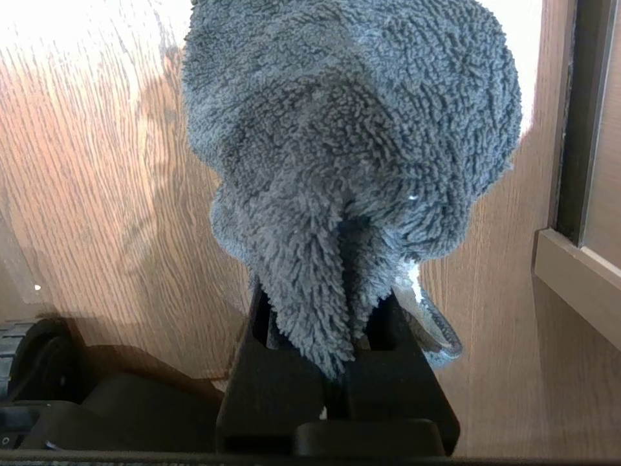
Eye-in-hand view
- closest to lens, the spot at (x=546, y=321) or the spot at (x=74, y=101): The spot at (x=74, y=101)
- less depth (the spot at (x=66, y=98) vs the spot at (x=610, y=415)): The spot at (x=66, y=98)
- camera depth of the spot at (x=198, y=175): 18 inches
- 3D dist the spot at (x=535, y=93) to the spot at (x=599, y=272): 8 inches
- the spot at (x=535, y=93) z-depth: 18 inches
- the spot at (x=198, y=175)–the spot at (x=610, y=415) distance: 28 inches
